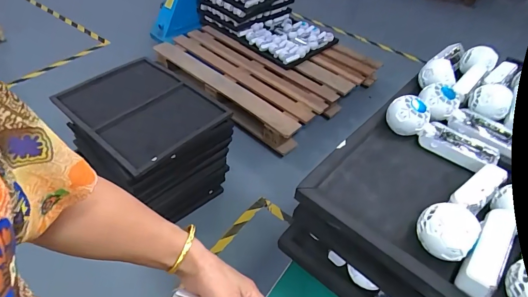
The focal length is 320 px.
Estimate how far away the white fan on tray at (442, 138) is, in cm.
50.9
